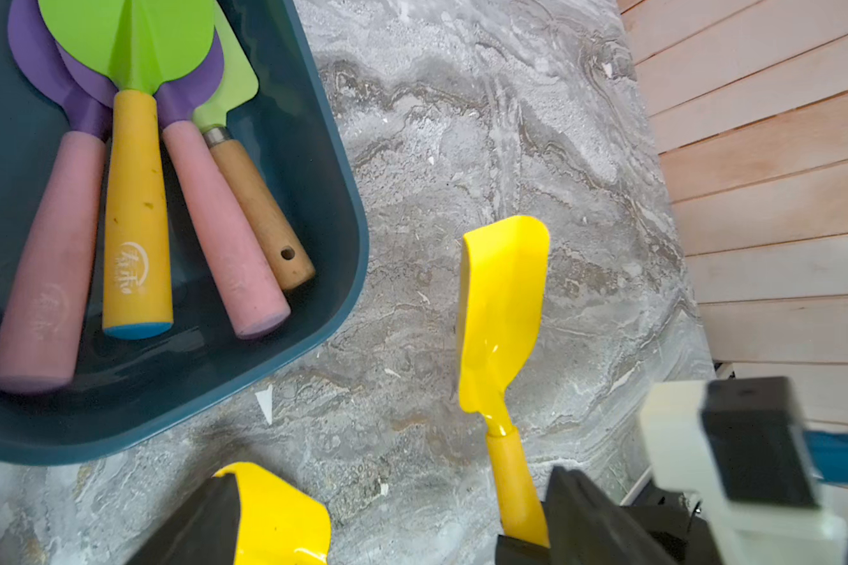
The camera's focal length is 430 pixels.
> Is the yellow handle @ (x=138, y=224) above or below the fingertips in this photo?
above
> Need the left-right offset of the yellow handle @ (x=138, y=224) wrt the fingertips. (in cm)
10.6 to the left
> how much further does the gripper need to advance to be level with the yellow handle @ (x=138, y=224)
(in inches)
4.0
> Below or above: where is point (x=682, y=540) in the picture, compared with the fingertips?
below
